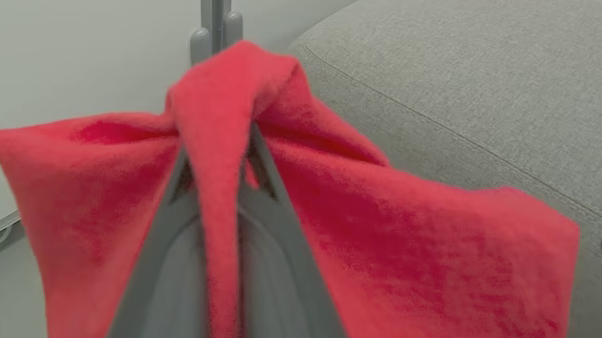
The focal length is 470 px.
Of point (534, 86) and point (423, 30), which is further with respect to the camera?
point (423, 30)

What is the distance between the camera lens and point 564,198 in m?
0.400

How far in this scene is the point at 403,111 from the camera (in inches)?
18.36

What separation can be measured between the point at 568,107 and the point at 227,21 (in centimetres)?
51.6

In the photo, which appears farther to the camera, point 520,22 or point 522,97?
point 520,22

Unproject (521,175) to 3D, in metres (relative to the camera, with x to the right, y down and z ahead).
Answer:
(0.178, 0.003, 0.414)

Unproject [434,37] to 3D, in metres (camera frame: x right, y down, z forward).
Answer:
(0.144, -0.144, 0.517)

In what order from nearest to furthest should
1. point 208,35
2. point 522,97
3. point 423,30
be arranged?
1. point 522,97
2. point 423,30
3. point 208,35

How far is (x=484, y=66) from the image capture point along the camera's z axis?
47.9cm

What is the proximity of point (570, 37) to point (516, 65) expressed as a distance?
0.300 ft

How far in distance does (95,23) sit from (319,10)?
1.703 ft

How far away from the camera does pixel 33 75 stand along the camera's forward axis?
1.754 ft

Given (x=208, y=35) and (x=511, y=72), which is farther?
(x=208, y=35)

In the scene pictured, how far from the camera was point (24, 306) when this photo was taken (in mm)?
623

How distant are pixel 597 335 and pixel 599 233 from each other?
0.267ft

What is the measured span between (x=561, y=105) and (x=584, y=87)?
0.038 metres

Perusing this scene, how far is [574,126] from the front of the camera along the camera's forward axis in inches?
16.78

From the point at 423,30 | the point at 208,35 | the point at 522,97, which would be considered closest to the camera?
the point at 522,97

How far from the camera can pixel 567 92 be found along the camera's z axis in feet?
1.485

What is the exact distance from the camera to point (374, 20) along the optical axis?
55.0cm

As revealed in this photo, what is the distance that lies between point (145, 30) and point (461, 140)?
44.8 cm

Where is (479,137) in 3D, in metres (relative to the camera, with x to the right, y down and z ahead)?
(0.155, -0.030, 0.435)

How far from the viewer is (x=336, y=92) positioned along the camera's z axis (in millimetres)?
504
